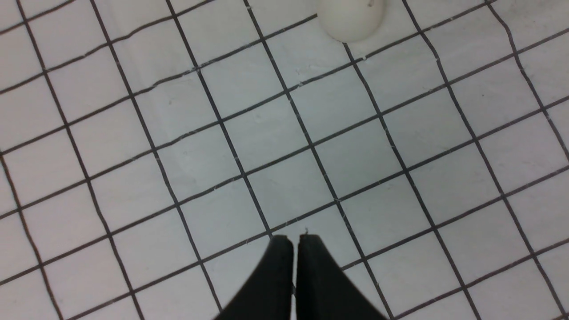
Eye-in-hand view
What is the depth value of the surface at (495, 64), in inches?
Approx. 10.5 inches.
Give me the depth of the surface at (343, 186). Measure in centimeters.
Approx. 26.1 centimeters.
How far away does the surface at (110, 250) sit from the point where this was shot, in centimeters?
Approx. 26.4 centimeters.
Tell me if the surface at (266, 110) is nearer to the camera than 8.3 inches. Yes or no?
No.
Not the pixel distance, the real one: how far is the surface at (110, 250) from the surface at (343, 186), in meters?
Approx. 0.158 meters.
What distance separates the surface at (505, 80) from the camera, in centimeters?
Approx. 26.5 centimeters.
